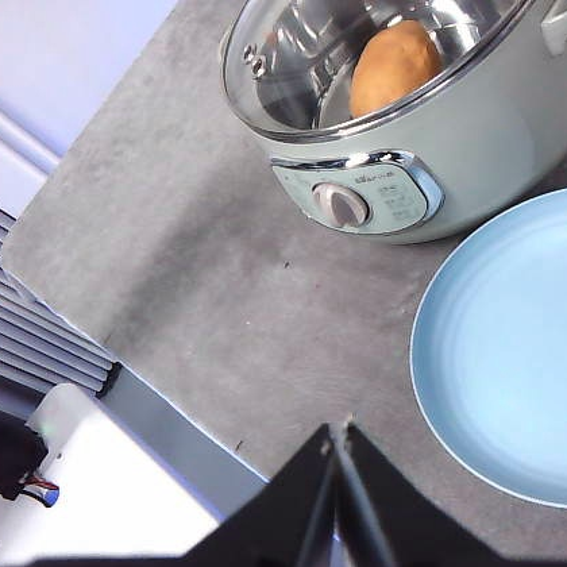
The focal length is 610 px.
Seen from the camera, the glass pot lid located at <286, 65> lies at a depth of 47.2 centimeters.
